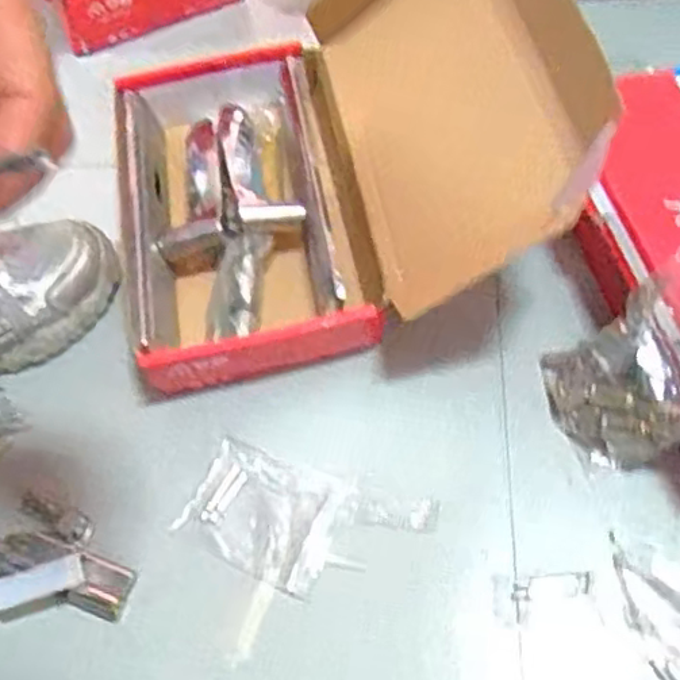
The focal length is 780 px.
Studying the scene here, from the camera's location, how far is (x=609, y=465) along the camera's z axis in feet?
1.58

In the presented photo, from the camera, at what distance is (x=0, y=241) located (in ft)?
1.80

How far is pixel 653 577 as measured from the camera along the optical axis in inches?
17.44

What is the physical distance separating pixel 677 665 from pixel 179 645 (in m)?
0.28

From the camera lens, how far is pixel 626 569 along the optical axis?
446 millimetres

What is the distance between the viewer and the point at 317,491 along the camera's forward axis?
1.601 feet

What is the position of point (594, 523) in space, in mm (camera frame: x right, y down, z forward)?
(154, 111, 467)

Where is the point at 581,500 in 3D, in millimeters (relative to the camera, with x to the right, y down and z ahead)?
(149, 99, 475)

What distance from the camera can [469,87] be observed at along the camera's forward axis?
0.54 m

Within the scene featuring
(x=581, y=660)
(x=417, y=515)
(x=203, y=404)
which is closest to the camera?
(x=581, y=660)

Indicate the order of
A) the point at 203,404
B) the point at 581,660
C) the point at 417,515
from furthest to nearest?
the point at 203,404, the point at 417,515, the point at 581,660

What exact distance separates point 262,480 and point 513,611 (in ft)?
0.55

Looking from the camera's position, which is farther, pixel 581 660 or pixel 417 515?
pixel 417 515

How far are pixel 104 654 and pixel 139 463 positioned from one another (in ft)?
0.37

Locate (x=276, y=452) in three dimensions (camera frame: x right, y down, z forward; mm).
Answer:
(-40, 71, 504)

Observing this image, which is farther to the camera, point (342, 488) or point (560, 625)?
point (342, 488)

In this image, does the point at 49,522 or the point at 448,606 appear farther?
the point at 49,522

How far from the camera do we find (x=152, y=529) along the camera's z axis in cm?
49.2

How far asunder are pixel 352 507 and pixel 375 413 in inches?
2.57

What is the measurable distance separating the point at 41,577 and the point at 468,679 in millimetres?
250

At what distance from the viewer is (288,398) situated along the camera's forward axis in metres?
0.52

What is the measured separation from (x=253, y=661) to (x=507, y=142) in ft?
1.14

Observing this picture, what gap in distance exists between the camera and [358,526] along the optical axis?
1.568 ft
